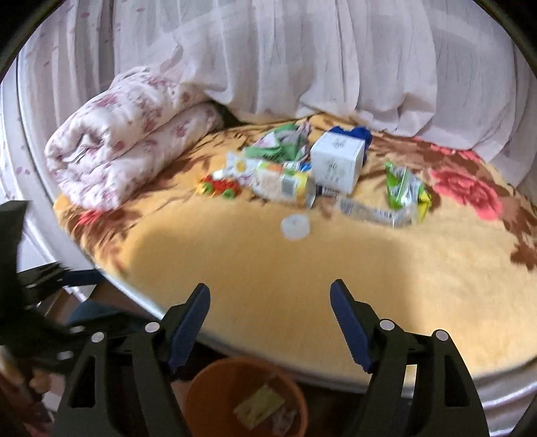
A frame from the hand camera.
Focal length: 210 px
> Starting at the camera, which would the arm touch after the shorter straight move, the white lid or the toy car?
The white lid.
> If the camera were focused on the toy car, would switching to the white lid mean focusing nearer?
Yes.
